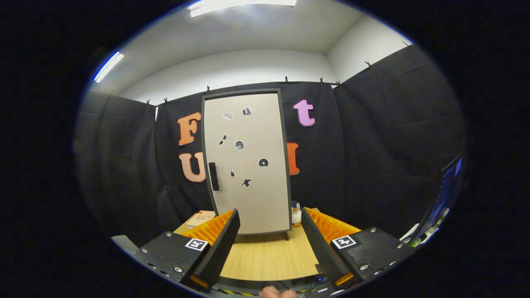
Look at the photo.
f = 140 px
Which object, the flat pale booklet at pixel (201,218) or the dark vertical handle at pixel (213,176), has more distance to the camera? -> flat pale booklet
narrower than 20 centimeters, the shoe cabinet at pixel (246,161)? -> no
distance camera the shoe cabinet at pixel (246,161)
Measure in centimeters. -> 49
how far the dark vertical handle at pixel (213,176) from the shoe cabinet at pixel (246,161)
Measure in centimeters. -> 14
